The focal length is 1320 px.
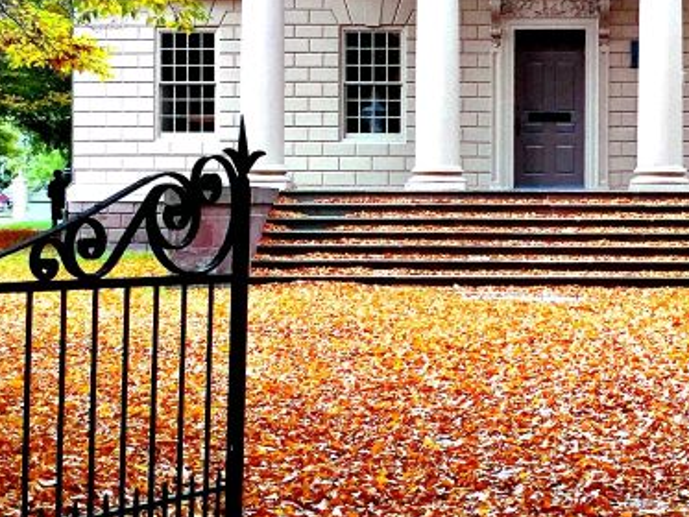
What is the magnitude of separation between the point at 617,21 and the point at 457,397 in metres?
14.5

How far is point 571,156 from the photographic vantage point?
24.1 m

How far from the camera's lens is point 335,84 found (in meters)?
24.5

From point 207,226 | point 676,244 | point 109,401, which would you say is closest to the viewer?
point 109,401

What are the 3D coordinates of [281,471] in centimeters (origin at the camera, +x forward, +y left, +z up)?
(857, 40, -137)

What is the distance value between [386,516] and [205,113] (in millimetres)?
18446

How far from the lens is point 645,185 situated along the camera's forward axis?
20234mm

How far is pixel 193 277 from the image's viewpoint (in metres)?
4.29

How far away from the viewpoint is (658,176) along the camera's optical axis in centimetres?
2029

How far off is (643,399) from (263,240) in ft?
32.1

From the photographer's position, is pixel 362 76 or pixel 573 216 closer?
pixel 573 216

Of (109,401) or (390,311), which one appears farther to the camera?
(390,311)

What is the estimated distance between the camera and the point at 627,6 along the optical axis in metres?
23.7

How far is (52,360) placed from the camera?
12993 mm

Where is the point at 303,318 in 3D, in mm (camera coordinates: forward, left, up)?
(15202, 447, -688)

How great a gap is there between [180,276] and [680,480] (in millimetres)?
4855

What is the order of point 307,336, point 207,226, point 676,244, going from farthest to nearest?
1. point 207,226
2. point 676,244
3. point 307,336

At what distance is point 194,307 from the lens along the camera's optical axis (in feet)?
55.2

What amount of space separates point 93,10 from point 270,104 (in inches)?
367

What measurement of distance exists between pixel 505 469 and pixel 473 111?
16.1 metres

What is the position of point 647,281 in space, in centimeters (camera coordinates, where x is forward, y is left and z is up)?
(1701, -396, -30)

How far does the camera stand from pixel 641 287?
1706 centimetres
